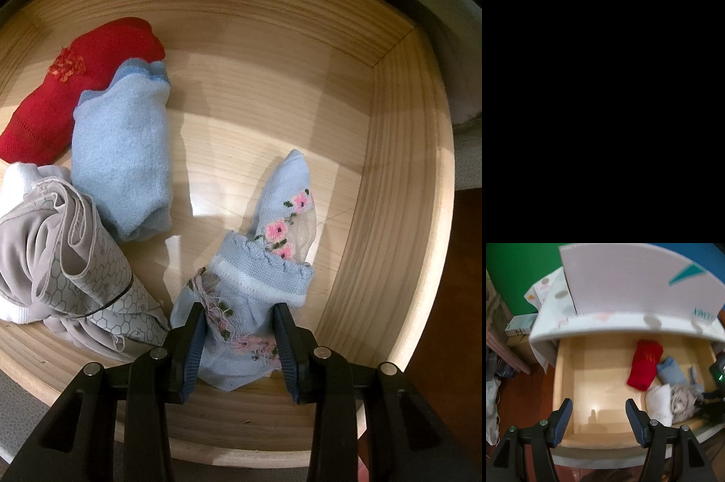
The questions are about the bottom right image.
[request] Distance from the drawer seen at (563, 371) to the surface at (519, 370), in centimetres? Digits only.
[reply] 59.8
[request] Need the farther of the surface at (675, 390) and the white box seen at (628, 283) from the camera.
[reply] surface at (675, 390)
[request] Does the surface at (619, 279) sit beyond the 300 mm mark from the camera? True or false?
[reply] False
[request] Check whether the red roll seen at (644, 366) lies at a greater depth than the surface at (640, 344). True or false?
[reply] False
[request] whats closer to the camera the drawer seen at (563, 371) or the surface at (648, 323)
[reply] surface at (648, 323)
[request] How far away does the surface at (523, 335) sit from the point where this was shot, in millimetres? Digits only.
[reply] 455
